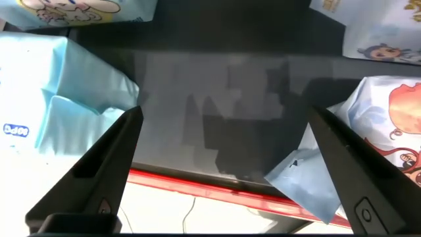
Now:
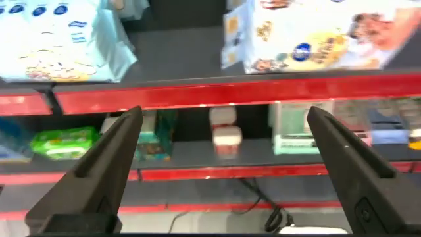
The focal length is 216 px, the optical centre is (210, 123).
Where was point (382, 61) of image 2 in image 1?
out of view
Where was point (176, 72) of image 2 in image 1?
[196, 159]
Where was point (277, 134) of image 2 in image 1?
hidden
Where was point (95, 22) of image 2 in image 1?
[47, 120]
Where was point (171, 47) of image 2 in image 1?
[194, 100]
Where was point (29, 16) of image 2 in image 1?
out of view
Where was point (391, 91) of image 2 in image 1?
out of view
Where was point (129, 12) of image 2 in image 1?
[132, 18]
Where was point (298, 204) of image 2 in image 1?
hidden
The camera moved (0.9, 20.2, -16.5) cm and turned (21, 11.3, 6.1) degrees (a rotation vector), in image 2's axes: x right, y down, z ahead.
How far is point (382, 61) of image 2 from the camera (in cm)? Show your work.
Match in image 1: out of view, so can't triangulate
Depth ≈ 31.4 cm
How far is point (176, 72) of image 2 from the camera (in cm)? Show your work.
Match in image 1: (196, 159)
Lens distortion: small
Corrected for the turn = (196, 159) rotated by (-21, -11.3, -6.1) degrees = (156, 257)
Parallax in y = 257 − 72 = 185 px
Pixels from centre = 257 − 123 = 134 px
Depth = (focal length × move down − pixels from centre × move ahead) / parallax = (216 × 20.2 − 134 × (-16.5)) / 185 = (4363.2 − (-2211)) / 185 = 6574.2 / 185 = 35.5 cm
